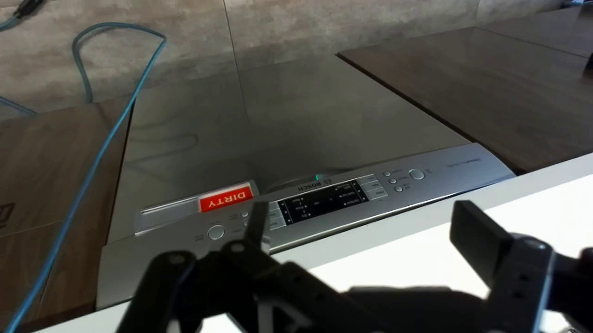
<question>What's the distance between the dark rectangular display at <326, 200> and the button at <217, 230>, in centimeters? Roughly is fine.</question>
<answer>15 cm</answer>
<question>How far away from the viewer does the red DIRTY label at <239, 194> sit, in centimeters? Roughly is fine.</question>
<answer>51 cm</answer>
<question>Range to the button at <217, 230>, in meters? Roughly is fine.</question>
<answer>0.45 m</answer>
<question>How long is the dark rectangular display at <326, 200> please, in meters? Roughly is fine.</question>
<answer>0.12 m</answer>
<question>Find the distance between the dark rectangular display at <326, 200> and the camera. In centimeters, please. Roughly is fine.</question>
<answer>47 cm</answer>
